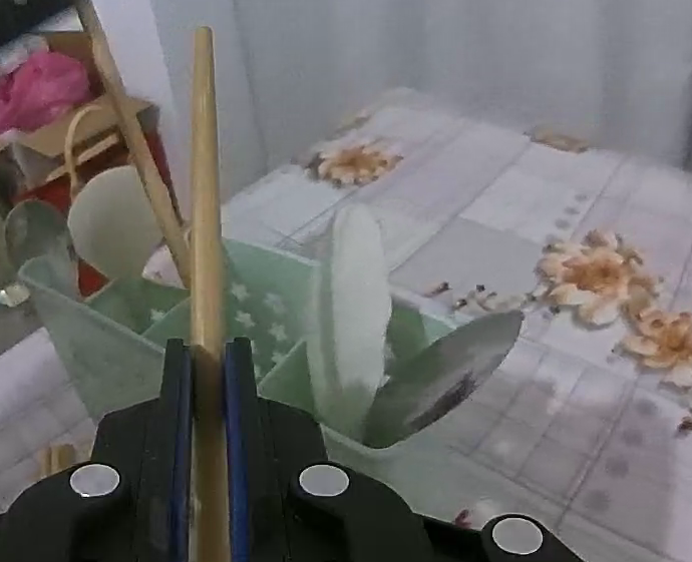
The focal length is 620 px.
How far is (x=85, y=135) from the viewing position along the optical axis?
1.030 metres

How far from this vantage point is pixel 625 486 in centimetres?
26.3

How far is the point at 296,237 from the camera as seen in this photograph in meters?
0.450

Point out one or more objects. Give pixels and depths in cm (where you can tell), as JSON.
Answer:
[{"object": "floral cloth", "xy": [649, 269], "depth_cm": 38.5}, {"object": "metal spoon", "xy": [448, 383], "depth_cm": 15.9}, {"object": "mint green utensil basket", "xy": [119, 342]}]

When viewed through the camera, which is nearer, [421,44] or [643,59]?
[643,59]

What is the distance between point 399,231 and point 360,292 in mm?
285

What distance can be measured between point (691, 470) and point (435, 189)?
0.299m

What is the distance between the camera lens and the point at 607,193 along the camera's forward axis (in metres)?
0.462

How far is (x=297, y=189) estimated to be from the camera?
50.4cm

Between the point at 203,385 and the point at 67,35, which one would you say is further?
the point at 67,35

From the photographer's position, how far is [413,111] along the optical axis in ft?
2.016

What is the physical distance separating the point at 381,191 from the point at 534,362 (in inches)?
8.26

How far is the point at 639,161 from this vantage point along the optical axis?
0.500 meters

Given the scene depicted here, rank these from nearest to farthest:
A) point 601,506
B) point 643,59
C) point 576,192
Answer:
point 601,506 → point 576,192 → point 643,59

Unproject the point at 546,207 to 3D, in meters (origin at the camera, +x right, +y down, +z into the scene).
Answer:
(0.155, -0.052, 0.455)

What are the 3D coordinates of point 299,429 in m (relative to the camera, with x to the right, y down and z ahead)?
(-0.007, 0.024, 0.097)

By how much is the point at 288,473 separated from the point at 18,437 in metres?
0.284

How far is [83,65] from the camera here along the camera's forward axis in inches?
43.48
